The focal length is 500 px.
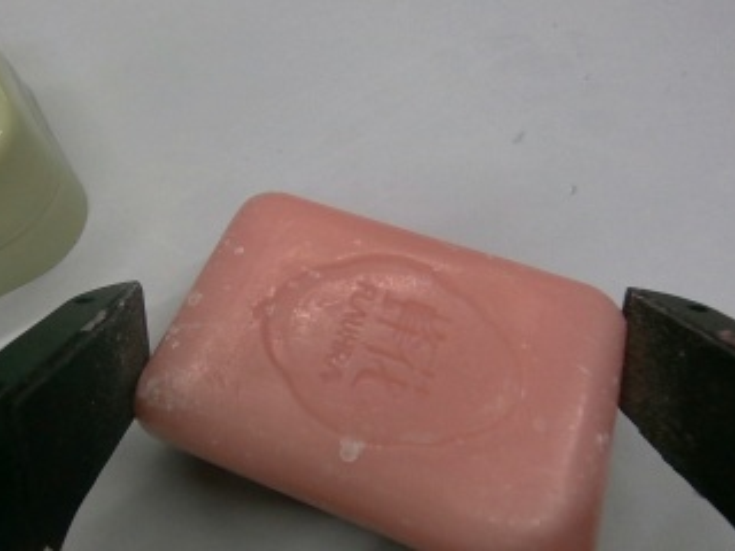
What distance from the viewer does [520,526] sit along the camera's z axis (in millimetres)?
74

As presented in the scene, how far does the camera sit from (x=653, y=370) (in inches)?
3.23

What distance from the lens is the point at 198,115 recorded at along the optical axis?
14.6 centimetres

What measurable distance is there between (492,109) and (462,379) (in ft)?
0.32

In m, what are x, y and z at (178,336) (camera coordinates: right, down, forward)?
(-0.030, 0.010, 0.077)

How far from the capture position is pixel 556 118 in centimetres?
15.2

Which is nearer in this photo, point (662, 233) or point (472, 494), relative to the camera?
point (472, 494)

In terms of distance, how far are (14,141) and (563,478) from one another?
123mm

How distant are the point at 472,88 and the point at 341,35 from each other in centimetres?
4.8

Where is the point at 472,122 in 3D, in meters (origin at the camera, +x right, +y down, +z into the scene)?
(0.030, -0.045, 0.150)

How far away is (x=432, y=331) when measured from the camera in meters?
0.09

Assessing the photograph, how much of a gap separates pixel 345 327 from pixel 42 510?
4.6 centimetres

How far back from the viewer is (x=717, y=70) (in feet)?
0.55

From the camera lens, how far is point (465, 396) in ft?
0.27

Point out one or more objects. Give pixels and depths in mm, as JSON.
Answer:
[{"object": "bar", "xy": [391, 368], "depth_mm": 76}]

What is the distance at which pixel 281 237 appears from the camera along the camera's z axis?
0.301ft

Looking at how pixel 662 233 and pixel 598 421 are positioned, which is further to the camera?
pixel 662 233

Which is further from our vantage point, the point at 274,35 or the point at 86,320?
the point at 274,35
